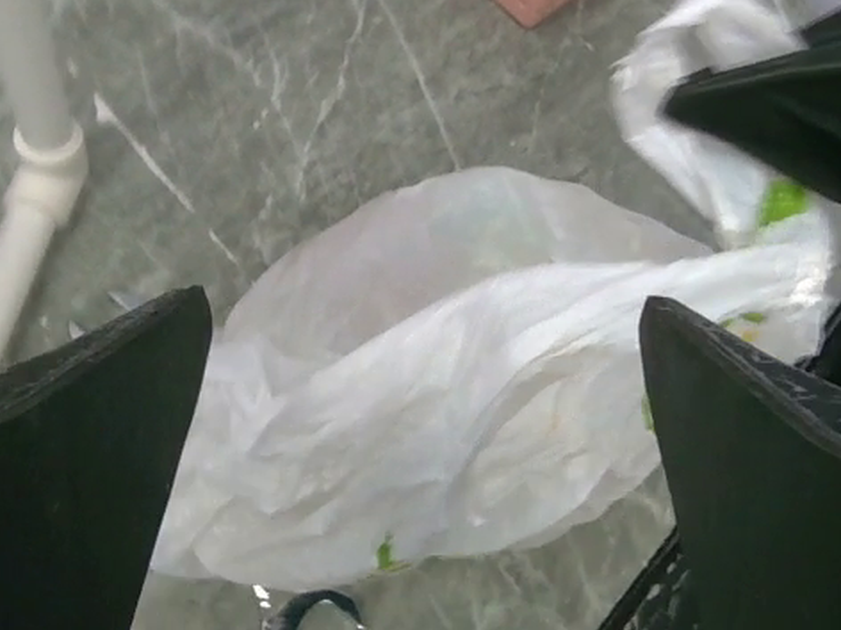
> Is the bag at (x=421, y=419) still farther away than 5 cm along the line the tool tip is pointing?
no
